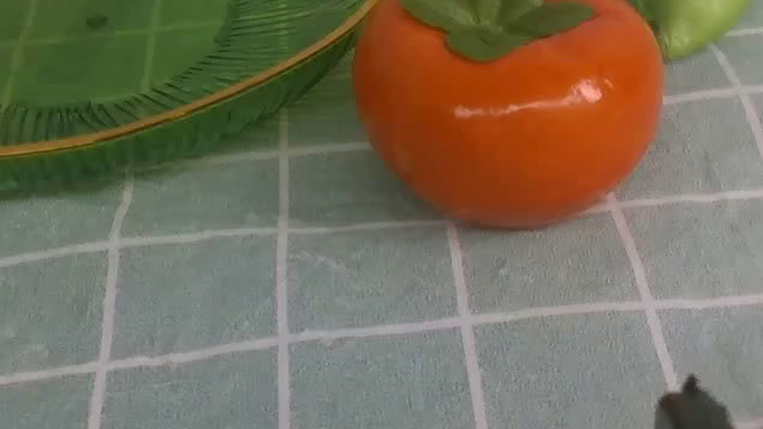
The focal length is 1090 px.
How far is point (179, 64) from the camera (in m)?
0.387
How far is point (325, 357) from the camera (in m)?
0.282
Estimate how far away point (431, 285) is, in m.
0.298
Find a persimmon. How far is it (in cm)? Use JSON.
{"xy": [508, 95], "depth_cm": 27.3}
